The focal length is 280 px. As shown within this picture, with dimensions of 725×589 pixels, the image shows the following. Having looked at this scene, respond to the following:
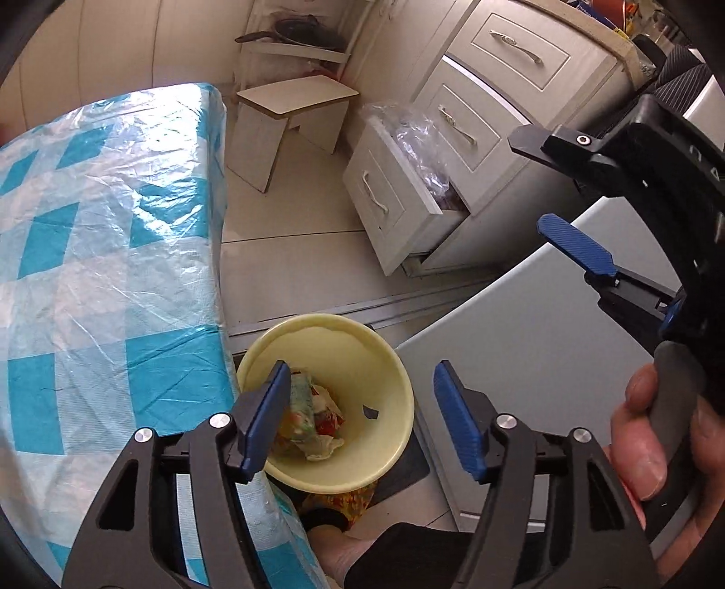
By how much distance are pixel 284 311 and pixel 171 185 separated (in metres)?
0.461

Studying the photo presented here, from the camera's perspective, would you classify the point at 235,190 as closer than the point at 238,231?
No

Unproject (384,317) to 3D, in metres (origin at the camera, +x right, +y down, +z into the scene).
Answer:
(0.060, 0.056, 0.688)

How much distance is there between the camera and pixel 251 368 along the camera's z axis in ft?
0.972

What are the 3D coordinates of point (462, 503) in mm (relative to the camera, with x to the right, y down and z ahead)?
(208, 422, 421)

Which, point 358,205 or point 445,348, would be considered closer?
point 445,348

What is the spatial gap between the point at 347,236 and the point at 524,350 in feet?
1.860

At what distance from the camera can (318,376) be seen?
18.46 inches

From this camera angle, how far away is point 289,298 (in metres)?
0.613

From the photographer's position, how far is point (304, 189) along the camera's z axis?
0.784 meters

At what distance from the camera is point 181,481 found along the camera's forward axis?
0.083 metres

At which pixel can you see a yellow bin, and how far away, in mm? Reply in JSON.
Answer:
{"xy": [345, 476], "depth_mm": 284}

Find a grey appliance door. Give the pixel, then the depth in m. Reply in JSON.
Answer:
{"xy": [544, 317], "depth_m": 0.274}

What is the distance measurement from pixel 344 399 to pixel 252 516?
1.340 feet

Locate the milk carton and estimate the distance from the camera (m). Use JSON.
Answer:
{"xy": [303, 407], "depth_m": 0.404}

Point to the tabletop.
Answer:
(112, 271)

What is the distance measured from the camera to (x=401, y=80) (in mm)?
569

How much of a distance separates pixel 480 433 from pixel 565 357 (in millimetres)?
274

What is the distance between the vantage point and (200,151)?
0.174m

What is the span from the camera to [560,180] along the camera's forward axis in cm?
41.0

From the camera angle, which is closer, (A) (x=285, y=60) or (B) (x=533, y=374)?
(B) (x=533, y=374)
